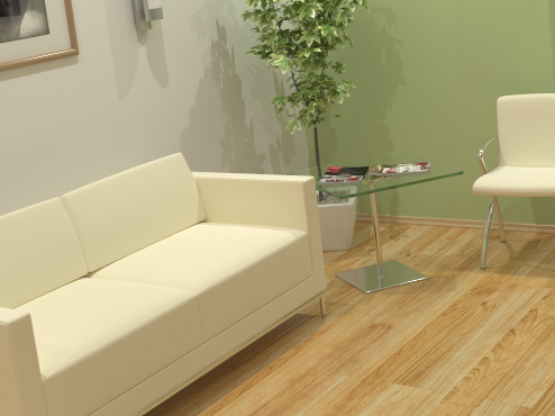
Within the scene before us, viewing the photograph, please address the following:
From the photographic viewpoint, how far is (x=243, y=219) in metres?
5.27

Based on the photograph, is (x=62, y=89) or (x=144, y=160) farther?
(x=144, y=160)

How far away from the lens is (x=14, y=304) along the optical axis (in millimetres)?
4266

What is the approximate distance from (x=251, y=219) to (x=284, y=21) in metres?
1.96

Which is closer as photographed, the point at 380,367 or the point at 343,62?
the point at 380,367

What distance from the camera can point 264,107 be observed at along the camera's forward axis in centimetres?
653

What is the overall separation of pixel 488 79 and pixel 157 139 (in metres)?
2.06

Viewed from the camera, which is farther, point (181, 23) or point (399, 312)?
point (181, 23)

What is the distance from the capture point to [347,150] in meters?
6.82

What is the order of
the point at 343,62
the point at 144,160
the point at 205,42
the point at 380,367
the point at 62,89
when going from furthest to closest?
the point at 343,62, the point at 205,42, the point at 144,160, the point at 62,89, the point at 380,367

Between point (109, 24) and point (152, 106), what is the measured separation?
559 millimetres

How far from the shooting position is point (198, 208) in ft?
17.5

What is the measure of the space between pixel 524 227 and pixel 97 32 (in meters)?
2.89

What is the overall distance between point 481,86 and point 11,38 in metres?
2.92

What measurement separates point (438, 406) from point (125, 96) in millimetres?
2404

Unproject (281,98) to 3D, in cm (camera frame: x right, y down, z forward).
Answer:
(2, -69, 625)

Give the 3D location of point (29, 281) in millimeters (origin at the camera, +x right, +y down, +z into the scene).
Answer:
(-1088, 324, 4342)

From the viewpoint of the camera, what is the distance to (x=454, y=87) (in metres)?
6.27

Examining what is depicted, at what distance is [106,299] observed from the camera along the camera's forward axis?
4.24 metres

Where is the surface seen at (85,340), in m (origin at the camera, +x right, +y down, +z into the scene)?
(-0.74, 0.51, 3.84)

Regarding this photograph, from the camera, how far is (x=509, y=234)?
6256 mm

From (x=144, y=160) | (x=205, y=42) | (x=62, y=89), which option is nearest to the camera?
(x=62, y=89)

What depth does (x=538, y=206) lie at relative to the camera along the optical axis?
6191mm
